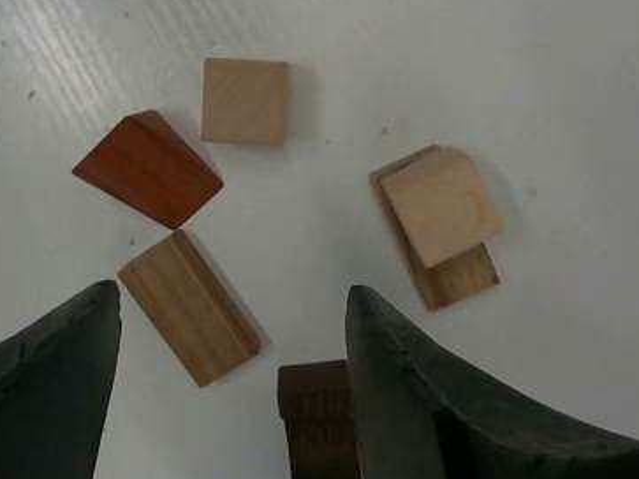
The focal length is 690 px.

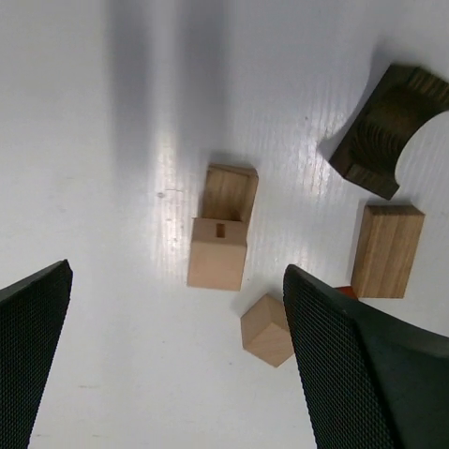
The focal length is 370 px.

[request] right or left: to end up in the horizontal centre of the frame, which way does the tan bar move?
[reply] Left
